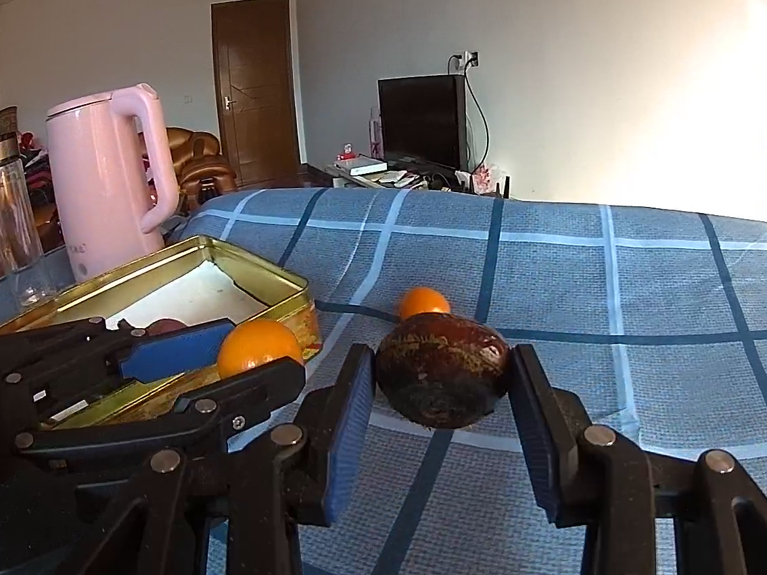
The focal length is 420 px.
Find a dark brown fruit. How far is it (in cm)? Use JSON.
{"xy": [442, 369], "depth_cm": 10.7}
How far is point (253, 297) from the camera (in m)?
0.348
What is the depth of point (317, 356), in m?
0.283
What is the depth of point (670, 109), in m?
1.089
